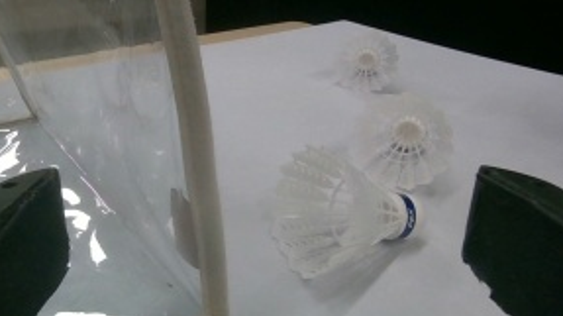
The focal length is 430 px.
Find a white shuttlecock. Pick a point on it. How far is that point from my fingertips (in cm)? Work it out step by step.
Where the fingertips would meet: at (258, 185), depth ≈ 11.4 cm
White shuttlecock: at (326, 232), depth ≈ 23.9 cm
Forward = object depth - fingertip depth = 23.9 - 11.4 = 12.5 cm
Right of the fingertips ≈ 4.9 cm
Down from the fingertips ≈ 3.5 cm
Straight-line distance = √(forward² + right² + down²) = √(12.5² + 4.9² + 3.5²) = 13.9 cm
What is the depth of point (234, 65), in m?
0.471
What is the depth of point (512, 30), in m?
0.700
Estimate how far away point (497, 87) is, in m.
0.467
